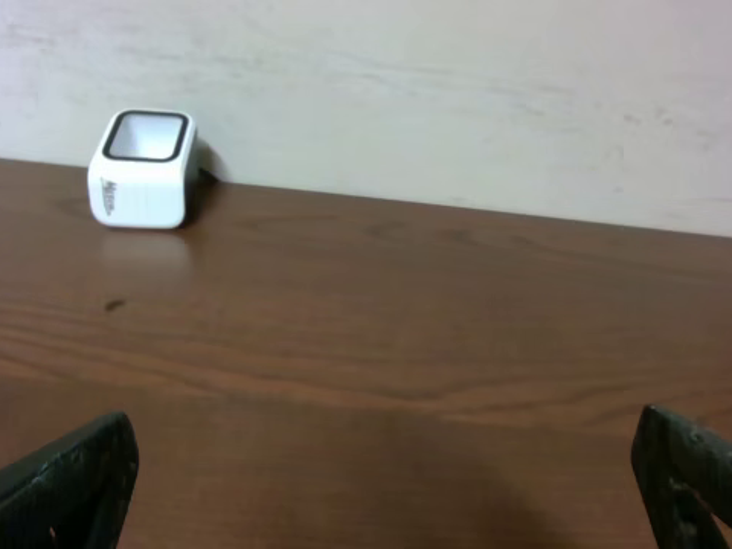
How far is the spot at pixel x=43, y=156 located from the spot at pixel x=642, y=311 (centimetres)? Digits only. 69.0
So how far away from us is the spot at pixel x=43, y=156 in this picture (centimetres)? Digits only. 60.6
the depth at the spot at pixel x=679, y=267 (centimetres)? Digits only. 53.0
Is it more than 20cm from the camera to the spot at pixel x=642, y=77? Yep.
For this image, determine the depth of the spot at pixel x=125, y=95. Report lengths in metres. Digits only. 0.563
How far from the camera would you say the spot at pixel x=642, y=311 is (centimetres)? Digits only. 44.7
